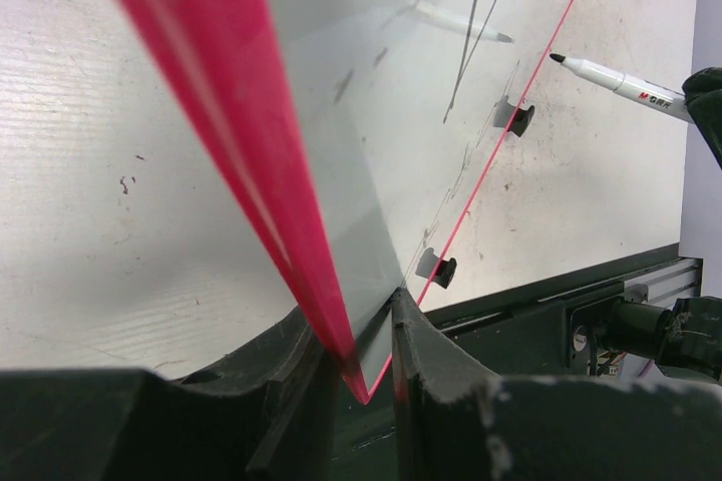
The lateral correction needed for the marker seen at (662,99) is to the right.
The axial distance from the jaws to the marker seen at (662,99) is 0.103m.
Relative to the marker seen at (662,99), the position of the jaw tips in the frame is lower.
